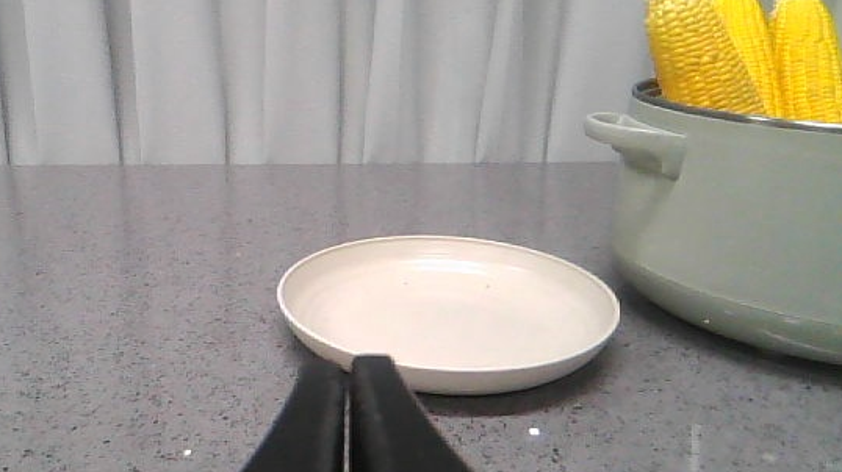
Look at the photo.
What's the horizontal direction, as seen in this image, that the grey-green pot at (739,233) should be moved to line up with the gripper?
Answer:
left
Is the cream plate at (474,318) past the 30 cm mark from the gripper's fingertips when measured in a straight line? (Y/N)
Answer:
Y
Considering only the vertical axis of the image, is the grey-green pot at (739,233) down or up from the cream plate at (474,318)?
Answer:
up
